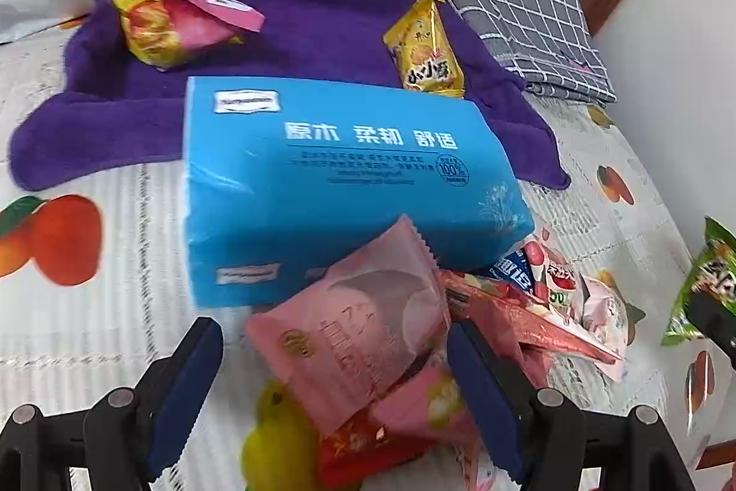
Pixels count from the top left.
Q: Which way must the purple cloth at 119,110 move to be centred horizontally in the photo, right or left?
A: right
Q: Would the gripper, opening to 3 in, be wide enough for the pink snack packet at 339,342? Write 1 for yes and 0 for no.
A: 1
Q: The purple cloth at 119,110 stays where it is. Does the pink snack packet need to be moved left or right to reach it?
A: left
